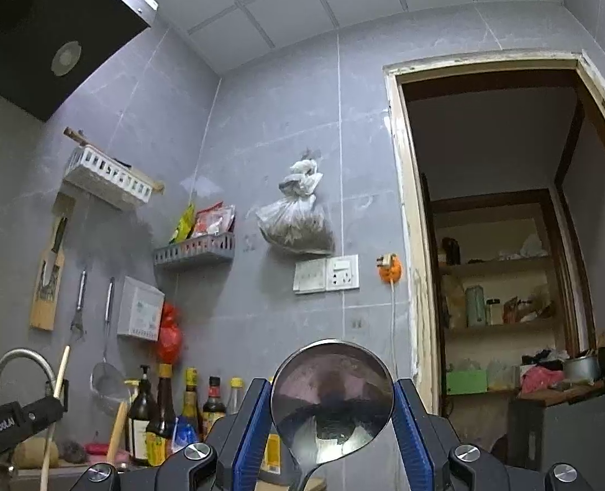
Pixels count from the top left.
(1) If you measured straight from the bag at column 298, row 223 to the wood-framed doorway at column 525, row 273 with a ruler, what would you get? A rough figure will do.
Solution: 1694 millimeters
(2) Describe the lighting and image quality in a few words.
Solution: Dim indoor light, wide-angle view, slightly soft
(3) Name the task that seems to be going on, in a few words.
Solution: Handling a metal ladle or spoon
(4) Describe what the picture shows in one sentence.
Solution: A gripper holds a shiny metal ladle or spoon in a grey-tiled kitchen with bottles, wall-mounted baskets, hanging utensils and an open doorway to a room with shelves.
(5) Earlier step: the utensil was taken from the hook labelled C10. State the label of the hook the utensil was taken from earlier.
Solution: The utensil was taken from the hook labelled C10.
